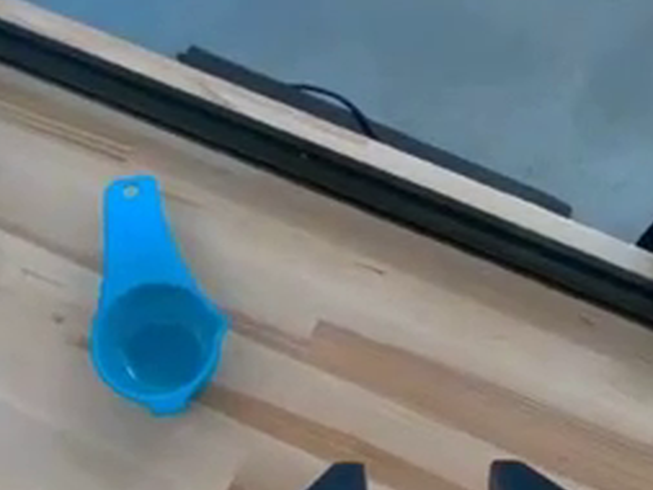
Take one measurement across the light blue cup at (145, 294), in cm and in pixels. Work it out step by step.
Real span ≈ 5.6 cm
Endpoints: (103, 290), (208, 300)
Span in the image = √((208 - 103)² + (300 - 290)²) = 105 px
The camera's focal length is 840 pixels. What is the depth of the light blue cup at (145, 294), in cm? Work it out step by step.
Depth = focal length · real span / span in the image = 840 · 5.6 / 105 = 44.8 cm
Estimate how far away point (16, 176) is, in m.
0.49
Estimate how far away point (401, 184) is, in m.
0.48
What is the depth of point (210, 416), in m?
0.46
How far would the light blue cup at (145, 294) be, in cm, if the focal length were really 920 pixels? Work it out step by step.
Depth = focal length · real span / span in the image = 920 · 5.6 / 105 = 49.1 cm
